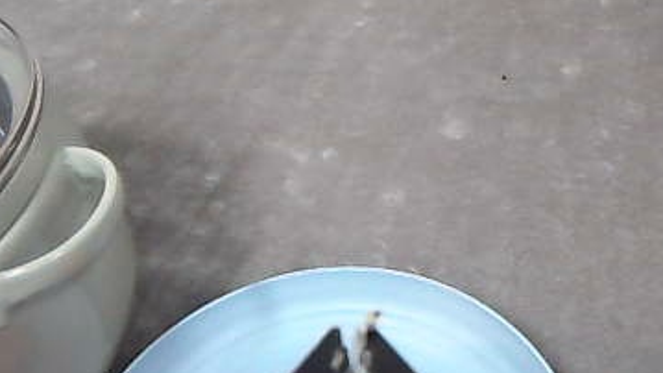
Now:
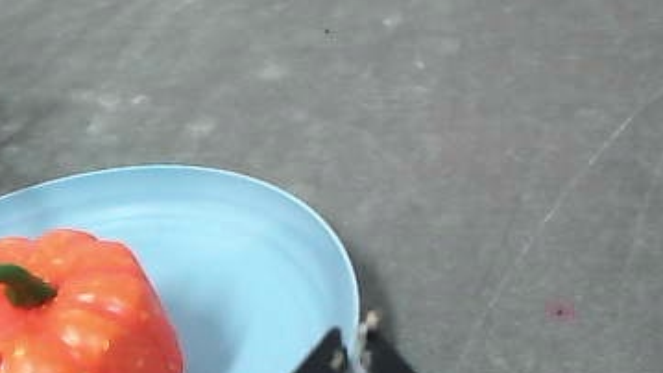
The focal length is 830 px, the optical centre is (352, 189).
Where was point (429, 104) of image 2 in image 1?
[619, 188]
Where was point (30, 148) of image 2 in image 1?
[234, 205]
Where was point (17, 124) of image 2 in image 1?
[218, 174]
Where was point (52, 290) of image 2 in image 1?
out of view
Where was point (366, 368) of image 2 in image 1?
on the gripper
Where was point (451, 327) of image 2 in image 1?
out of view
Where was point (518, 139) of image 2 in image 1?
out of view
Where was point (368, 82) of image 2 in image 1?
[553, 152]
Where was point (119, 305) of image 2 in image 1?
out of view
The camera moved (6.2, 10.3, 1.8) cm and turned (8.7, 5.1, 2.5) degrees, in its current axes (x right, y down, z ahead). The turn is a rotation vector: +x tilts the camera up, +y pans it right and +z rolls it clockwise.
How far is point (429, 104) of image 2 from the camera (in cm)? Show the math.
Same point in image 1: (619, 188)
Lens distortion: small
With the camera's turn undone = (619, 188) rotated by (-8.7, -5.1, -2.5) degrees = (544, 304)
Parallax in y = 304 − 104 = 200 px
Pixels from centre = 304 − 189 = 115 px
Depth = (focal length × move down − pixels from centre × move ahead) / parallax = (830 × 10.3 − 115 × 1.8) / 200 = (8549 − 207) / 200 = 8342 / 200 = 41.7 cm
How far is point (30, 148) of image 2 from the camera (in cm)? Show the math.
Same point in image 1: (234, 205)
Lens distortion: small
With the camera's turn undone = (234, 205) rotated by (-8.7, -5.1, -2.5) degrees = (159, 341)
Parallax in y = 341 − 148 = 193 px
Pixels from centre = 341 − 189 = 152 px
Depth = (focal length × move down − pixels from centre × move ahead) / parallax = (830 × 10.3 − 152 × 1.8) / 193 = (8549 − 273.6) / 193 = 8275.4 / 193 = 42.9 cm
